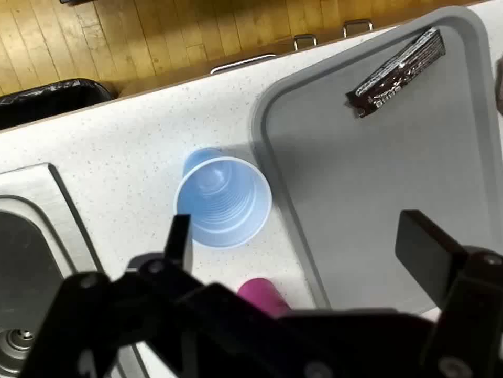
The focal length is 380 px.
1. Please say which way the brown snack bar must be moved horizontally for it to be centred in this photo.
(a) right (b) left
b
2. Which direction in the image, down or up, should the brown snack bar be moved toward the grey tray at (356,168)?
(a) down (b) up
a
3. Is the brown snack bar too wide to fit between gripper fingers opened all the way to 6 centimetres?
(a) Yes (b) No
b
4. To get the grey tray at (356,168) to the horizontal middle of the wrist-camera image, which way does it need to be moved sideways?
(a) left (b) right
a
